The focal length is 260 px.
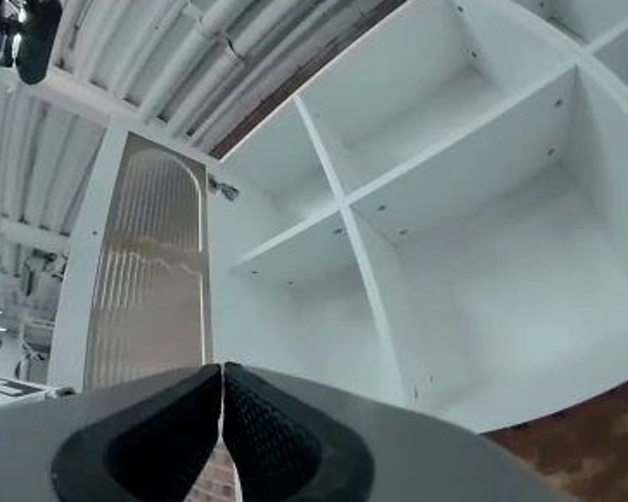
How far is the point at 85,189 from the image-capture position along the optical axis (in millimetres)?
1597

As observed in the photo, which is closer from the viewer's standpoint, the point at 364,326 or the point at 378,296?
the point at 378,296

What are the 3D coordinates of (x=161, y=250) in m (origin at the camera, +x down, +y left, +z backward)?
(0.002, 0.265, -0.405)

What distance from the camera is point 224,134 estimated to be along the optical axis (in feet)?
4.098

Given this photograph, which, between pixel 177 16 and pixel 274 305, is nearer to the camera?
pixel 274 305

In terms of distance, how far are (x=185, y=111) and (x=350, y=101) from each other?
0.850 m

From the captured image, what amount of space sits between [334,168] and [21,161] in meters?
2.353

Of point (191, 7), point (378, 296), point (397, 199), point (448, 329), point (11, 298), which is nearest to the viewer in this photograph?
point (378, 296)

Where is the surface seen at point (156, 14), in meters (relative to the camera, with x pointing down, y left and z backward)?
(-1.177, 0.675, -0.823)

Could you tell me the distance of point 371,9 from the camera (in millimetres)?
903

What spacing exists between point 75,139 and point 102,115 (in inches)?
20.33

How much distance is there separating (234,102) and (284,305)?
99.5 centimetres

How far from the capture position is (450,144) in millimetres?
332

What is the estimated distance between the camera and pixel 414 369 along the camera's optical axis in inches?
14.41

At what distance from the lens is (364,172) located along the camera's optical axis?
26.14 inches

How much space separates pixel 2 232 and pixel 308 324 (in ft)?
10.327

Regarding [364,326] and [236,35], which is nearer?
[364,326]

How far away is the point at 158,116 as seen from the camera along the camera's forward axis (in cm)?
125.6

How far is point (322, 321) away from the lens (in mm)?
621

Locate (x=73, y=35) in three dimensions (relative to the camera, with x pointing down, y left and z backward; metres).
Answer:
(-1.148, 1.146, -0.698)

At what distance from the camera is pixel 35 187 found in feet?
4.436

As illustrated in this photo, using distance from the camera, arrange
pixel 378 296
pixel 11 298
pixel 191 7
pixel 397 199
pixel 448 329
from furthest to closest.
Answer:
pixel 11 298, pixel 191 7, pixel 448 329, pixel 397 199, pixel 378 296

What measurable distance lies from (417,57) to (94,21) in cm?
146.9
